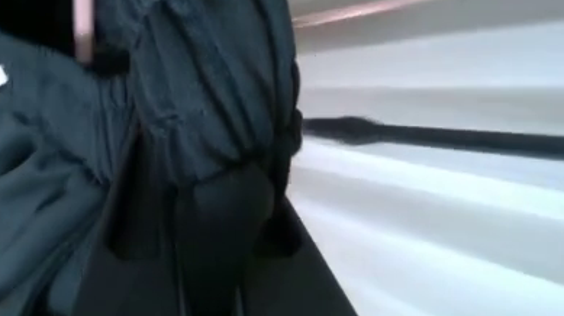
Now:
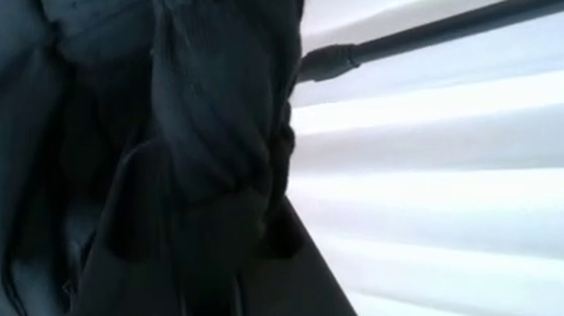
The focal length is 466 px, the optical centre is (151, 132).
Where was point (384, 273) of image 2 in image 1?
out of view
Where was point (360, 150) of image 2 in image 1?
[397, 216]
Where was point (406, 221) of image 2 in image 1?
[423, 296]
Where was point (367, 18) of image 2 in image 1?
[438, 98]
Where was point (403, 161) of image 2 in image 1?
[434, 241]
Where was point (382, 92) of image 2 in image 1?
[431, 170]
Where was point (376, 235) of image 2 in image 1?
[391, 299]
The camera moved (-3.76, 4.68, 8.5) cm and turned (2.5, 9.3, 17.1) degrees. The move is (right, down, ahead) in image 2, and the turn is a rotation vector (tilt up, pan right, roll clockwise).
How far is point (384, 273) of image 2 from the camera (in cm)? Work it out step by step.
Same point in image 1: out of view, so can't triangulate
Depth by eye ~ 116.0 cm
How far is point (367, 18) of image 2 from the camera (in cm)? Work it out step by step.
Same point in image 1: (438, 98)
Lens distortion: small
Corrected for the turn = (438, 98) rotated by (-2.5, -9.3, -17.1) degrees = (325, 55)
Disparity in x = 325 - 367 = -42 px
Pixels from centre = 325 - 151 = 174 px
Depth = (focal length * move right - pixels from centre * move ahead) / disparity = (466 * (-3.76) - 174 * 8.5) / (-42) = (-1752.16 - 1479) / (-42) = -3231.16 / (-42) = 76.9 cm
